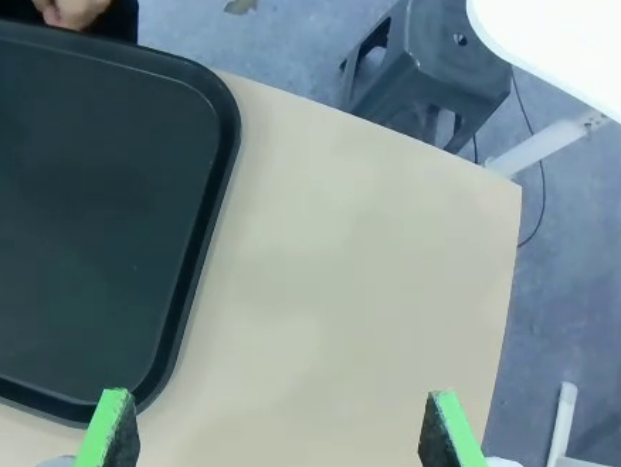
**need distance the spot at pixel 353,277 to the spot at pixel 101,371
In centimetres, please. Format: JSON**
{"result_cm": 18.8}

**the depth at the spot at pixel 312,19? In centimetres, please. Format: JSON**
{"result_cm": 145.9}

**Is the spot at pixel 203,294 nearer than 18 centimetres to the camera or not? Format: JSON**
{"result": false}

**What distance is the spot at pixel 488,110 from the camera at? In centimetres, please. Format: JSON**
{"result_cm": 108.1}

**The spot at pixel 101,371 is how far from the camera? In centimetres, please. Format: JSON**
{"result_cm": 30.7}

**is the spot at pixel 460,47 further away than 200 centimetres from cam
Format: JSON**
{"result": false}

